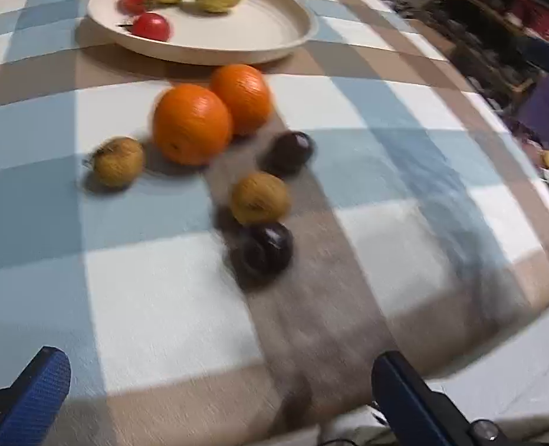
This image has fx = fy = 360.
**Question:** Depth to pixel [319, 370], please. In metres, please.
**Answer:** 0.173 m.

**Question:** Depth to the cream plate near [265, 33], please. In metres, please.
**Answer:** 0.350 m.

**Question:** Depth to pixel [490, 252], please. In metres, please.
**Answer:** 0.263 m.

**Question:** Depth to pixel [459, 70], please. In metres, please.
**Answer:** 1.651 m.

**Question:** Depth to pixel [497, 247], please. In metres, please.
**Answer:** 0.269 m.

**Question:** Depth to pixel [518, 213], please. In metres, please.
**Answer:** 0.311 m.

